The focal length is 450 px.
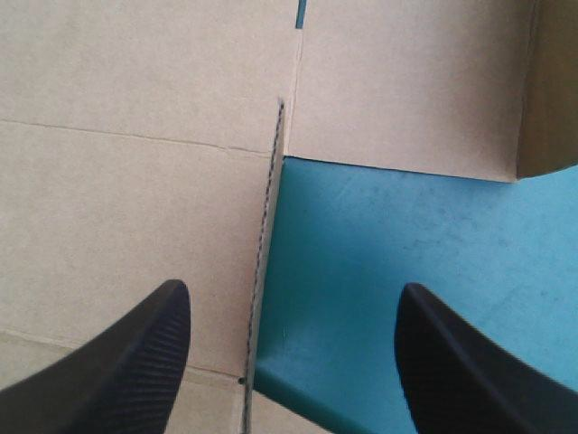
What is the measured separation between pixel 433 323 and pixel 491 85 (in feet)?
0.471

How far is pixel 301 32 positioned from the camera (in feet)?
0.710

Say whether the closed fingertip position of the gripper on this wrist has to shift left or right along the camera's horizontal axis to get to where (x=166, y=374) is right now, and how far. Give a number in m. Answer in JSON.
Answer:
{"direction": "left", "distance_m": 0.029}

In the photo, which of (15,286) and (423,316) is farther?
(15,286)

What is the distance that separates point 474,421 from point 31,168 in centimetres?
23.0

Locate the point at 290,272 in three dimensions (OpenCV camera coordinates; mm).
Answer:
(1, 36, 207)

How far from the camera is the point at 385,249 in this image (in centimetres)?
20.2

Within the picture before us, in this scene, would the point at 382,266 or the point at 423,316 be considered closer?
the point at 423,316

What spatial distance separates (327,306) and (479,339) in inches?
4.61

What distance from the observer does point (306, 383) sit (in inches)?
7.96

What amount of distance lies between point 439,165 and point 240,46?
0.110m

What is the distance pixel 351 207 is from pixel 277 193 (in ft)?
0.118

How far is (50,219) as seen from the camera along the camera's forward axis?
0.743 ft

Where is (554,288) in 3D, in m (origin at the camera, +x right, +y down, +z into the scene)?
(0.113, 0.039, 0.191)

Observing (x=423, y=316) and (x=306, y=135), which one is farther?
(x=306, y=135)

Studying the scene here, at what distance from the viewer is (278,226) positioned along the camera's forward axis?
0.690 feet

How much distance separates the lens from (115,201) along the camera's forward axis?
0.222 meters

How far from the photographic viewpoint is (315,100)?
0.213m

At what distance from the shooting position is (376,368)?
19.8 cm

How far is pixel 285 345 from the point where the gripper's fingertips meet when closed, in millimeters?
90

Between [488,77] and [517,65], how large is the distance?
0.045 ft

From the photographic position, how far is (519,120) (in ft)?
0.653

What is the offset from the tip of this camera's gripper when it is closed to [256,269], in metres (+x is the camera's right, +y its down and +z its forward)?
(-0.016, 0.002, 0.085)

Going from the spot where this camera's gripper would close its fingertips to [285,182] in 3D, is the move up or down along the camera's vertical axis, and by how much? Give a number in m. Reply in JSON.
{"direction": "up", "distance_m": 0.039}

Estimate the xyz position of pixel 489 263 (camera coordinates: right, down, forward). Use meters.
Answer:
(0.088, 0.029, 0.196)
